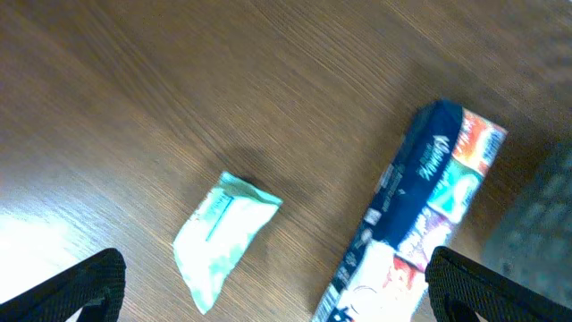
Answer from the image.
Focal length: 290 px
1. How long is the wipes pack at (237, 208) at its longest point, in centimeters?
11.6cm.
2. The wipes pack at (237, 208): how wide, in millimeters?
65mm.
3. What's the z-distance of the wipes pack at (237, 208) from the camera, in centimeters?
27.8cm.
